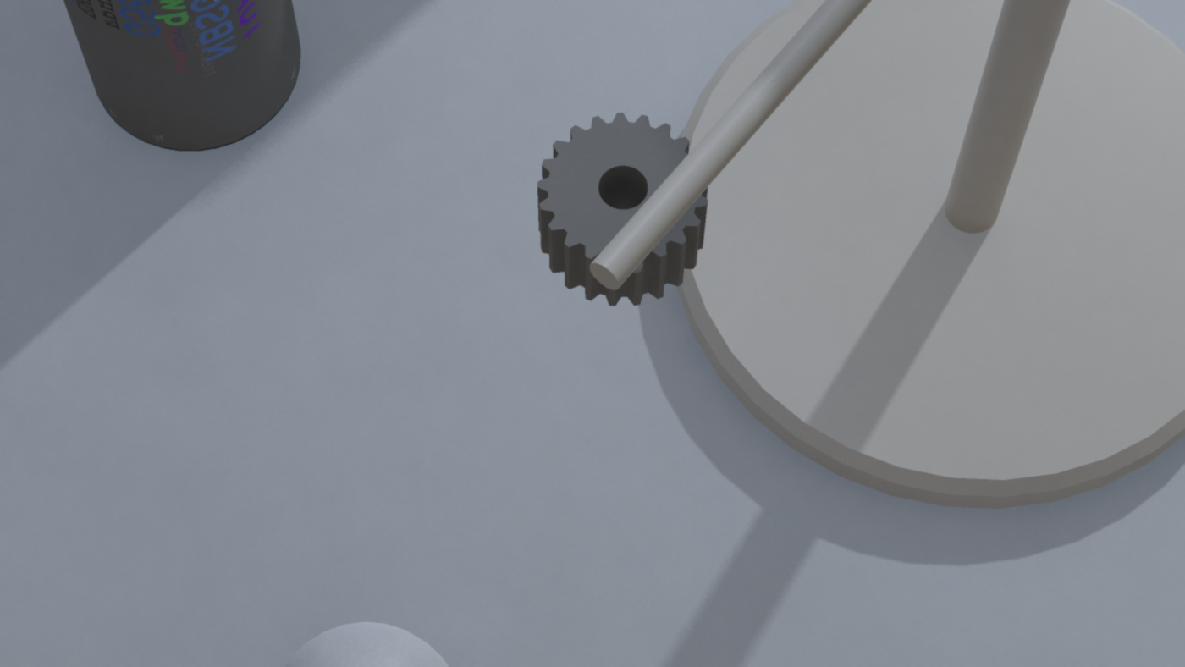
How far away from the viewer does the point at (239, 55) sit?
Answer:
23.2 inches
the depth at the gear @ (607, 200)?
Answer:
15.3 inches
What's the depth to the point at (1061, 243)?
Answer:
23.6 inches
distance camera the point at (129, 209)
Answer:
24.3 inches
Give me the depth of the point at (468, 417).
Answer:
23.4 inches
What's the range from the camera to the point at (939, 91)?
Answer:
24.3 inches
